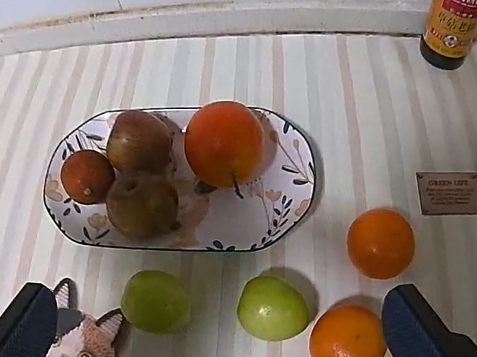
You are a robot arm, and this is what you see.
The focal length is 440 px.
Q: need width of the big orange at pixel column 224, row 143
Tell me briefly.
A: It measures about 80 millimetres.
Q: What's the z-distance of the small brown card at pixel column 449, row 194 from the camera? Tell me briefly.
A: About 402 millimetres.
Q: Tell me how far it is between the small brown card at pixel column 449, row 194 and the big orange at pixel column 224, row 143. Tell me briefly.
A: 235 millimetres
